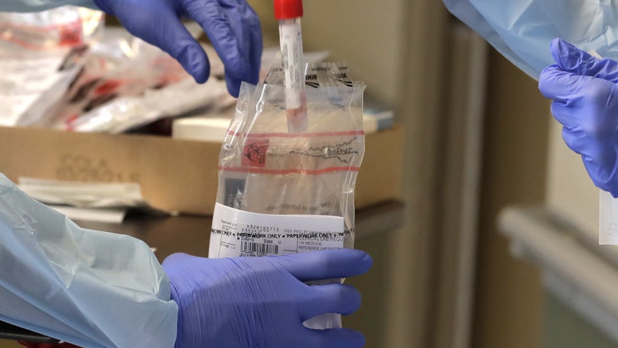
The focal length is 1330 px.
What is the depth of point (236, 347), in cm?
97.7
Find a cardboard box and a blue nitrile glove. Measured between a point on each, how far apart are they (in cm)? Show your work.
Cardboard box: at (159, 165), depth ≈ 129.5 cm
Blue nitrile glove: at (259, 314), depth ≈ 98.1 cm
Offset in the image plane ≈ 15.6 cm
Depth offset = 129.5 - 98.1 = 31.4 cm
Distance = √(offset in the image plane² + depth offset²) = √(15.6² + 31.4²) = 35.1 cm
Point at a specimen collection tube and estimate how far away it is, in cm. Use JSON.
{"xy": [292, 58], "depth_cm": 106.3}
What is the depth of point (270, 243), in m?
1.021
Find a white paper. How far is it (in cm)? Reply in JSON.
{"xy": [283, 243], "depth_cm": 102.3}
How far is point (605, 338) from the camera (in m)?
1.695
